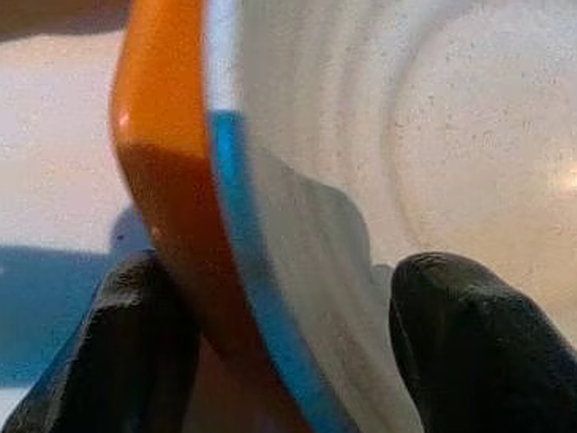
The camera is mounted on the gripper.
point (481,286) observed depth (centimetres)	8
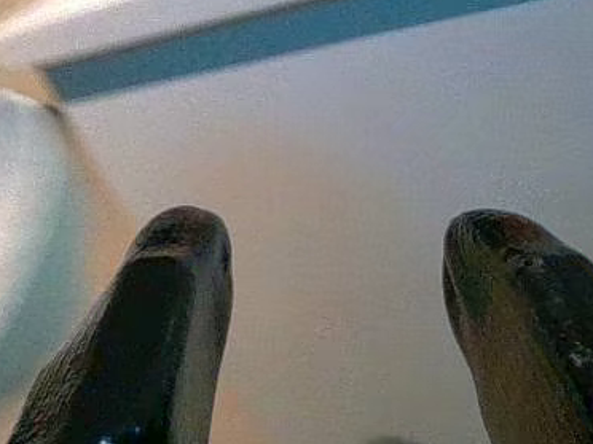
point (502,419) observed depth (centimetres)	8
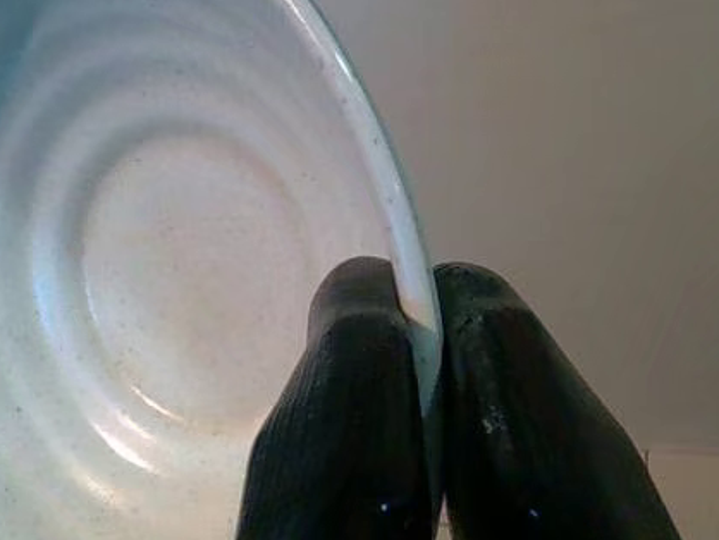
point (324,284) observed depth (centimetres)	9
